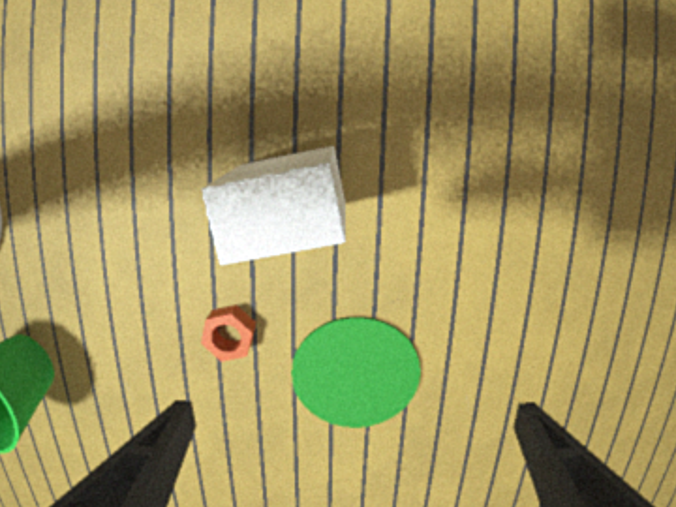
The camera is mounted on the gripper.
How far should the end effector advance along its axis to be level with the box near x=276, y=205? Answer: 11.0 cm
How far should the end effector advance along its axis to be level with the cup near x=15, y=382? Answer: 13.3 cm
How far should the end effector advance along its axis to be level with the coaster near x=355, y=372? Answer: 18.9 cm
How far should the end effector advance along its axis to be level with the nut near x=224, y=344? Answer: 18.5 cm
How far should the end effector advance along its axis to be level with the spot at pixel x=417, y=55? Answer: 20.5 cm
